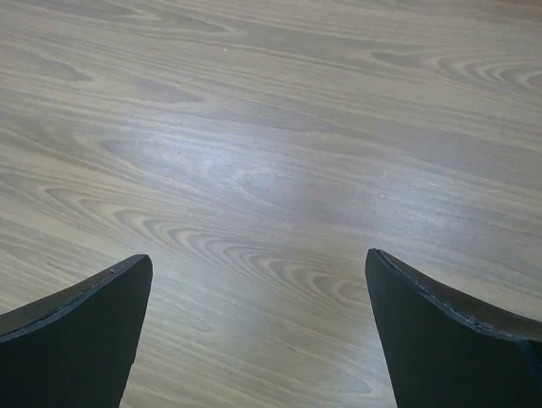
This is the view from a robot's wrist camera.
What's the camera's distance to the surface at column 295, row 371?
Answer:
Roughly 33.4 cm
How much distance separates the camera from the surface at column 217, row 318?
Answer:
Roughly 35.4 cm
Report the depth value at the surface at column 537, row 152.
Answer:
Roughly 30.5 cm
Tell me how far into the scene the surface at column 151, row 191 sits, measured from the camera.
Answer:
Roughly 38.0 cm
